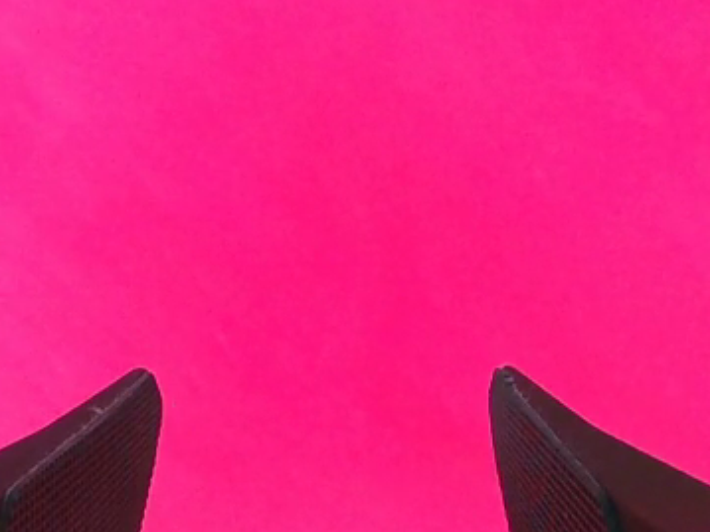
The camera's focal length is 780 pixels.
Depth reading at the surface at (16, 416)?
Maybe 27.7 centimetres.

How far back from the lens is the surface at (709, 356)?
Depth: 23.9 centimetres.

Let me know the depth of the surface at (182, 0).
Around 24.8 centimetres.

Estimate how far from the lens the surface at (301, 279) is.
Roughly 25.5 centimetres from the viewpoint.

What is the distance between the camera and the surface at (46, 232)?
That's 26.6 centimetres.

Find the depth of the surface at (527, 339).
Depth: 24.6 centimetres.

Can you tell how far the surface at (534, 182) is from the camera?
About 23.9 centimetres from the camera.

